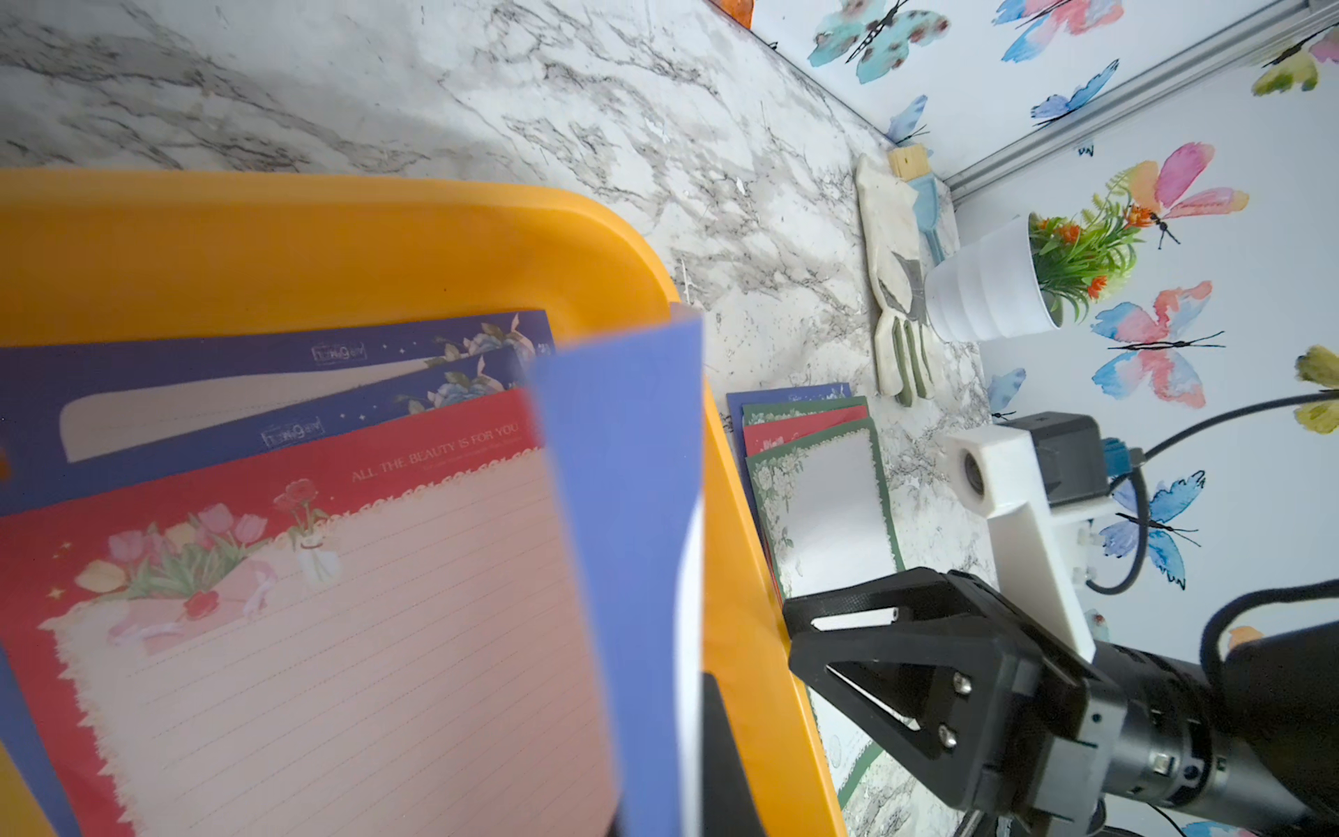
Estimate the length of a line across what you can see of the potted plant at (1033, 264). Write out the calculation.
Real size ≈ 12.2 cm
Opposite edges: (1015, 219), (1058, 326)
Apparent size = √((1058 − 1015)² + (326 − 219)²) = 115 px
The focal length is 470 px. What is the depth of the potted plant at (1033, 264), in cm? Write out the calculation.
Distance = focal length × real size / apparent size = 470 × 12.2 / 115 = 49.9 cm
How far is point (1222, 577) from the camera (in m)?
0.574
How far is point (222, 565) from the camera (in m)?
0.147
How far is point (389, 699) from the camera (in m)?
0.170
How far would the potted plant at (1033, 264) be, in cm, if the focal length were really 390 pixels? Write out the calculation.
Distance = focal length × real size / apparent size = 390 × 12.2 / 115 = 41.4 cm
